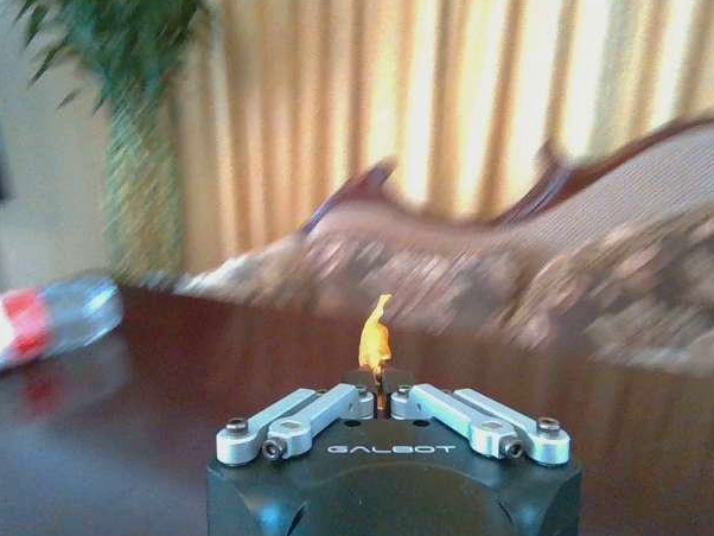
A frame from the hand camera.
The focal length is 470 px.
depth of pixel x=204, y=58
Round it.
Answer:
2.1 m
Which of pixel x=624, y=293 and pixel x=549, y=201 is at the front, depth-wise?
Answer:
Pixel x=624, y=293
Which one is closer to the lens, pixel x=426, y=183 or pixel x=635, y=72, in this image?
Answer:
Pixel x=635, y=72
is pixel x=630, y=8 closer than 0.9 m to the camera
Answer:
No
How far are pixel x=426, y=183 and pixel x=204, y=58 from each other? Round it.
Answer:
1.2 m
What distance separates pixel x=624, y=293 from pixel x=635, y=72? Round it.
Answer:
0.8 m
